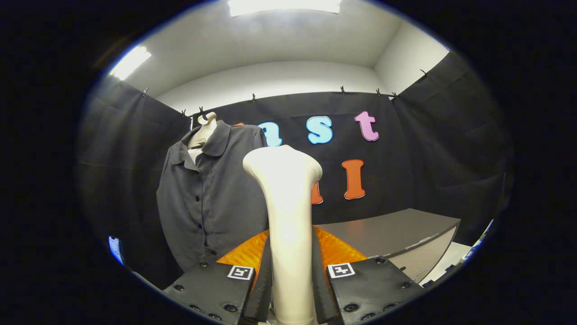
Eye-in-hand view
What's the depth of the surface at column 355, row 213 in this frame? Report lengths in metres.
Approx. 1.018 m.

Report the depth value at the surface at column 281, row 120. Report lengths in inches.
Approx. 45.1 in.

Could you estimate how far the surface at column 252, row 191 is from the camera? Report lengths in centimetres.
Approx. 36.3 cm.

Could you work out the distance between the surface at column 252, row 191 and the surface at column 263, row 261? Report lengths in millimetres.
Approx. 294 mm.

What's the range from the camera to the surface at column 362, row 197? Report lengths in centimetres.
Approx. 102.2 cm.

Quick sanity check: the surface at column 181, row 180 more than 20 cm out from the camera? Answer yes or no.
Yes.

